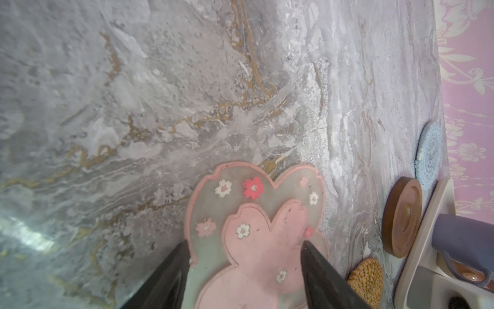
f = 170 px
**Question:** how far is the brown coaster at pixel (364, 280) in front of gripper along the direction its pointing
(in mm)
**Answer:** roughly 58 mm

**Question:** am i left of the brown disc at pixel (404, 204)
**Answer:** yes

**Question:** what sideways move puts the gripper in line with the brown coaster at pixel (364, 280)? (in mm)
**Answer:** right 144 mm

**Question:** How far is the brown disc at pixel (404, 204) beyond where the jaws currently end, along the gripper axis? (in mm)
**Answer:** roughly 123 mm

